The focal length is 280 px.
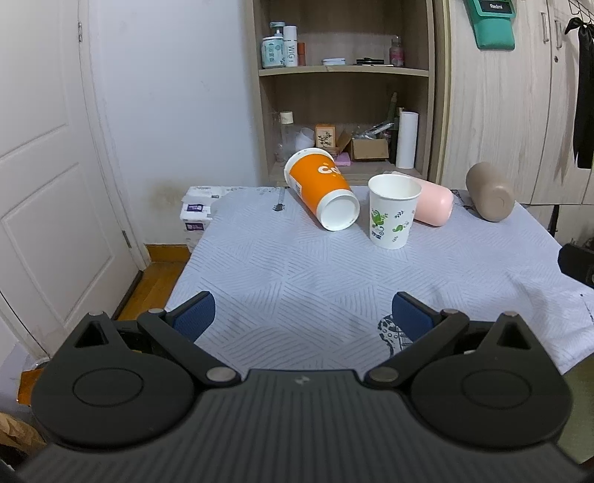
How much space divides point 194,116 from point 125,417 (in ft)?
3.98

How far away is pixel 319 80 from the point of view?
0.88 m

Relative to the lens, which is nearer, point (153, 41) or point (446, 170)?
point (446, 170)

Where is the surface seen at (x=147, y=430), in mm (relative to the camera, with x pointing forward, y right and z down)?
(37, -30, 39)

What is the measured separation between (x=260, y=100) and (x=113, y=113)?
2.911 feet

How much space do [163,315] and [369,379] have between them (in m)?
0.08

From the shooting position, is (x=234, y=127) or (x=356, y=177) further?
(x=234, y=127)

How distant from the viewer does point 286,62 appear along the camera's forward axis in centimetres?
65.9

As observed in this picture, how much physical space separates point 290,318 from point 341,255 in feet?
0.38

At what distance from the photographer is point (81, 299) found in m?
0.88

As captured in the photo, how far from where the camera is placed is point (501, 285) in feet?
0.89

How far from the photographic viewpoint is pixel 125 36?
82.2 centimetres

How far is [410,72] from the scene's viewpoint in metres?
0.62

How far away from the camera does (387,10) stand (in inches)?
27.99

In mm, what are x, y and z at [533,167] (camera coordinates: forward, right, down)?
(637, 743, -197)

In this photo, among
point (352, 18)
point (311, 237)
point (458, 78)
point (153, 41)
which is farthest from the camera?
point (153, 41)

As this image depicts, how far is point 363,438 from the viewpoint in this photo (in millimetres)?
40

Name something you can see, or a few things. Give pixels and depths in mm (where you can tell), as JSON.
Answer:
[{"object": "orange paper cup", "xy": [319, 187], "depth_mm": 380}, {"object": "taupe cup", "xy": [489, 191], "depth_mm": 366}, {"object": "pale patterned cloth", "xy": [334, 282], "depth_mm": 303}, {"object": "pink cup", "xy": [432, 202], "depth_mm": 367}, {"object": "white door", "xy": [48, 167]}]
